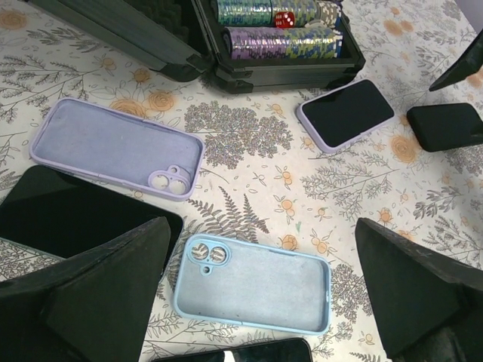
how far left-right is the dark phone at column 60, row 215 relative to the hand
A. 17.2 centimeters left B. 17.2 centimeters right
A. 17.2 centimeters left
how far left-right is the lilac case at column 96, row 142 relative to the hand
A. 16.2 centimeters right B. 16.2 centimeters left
B. 16.2 centimeters left
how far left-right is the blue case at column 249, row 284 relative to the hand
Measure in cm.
1.1 centimeters left
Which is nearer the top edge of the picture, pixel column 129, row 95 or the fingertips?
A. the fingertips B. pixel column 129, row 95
B. pixel column 129, row 95
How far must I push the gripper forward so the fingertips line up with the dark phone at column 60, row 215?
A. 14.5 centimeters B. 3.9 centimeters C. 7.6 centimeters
C. 7.6 centimeters
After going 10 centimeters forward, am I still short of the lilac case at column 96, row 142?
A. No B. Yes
B. Yes
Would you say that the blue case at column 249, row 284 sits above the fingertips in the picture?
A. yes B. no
B. no
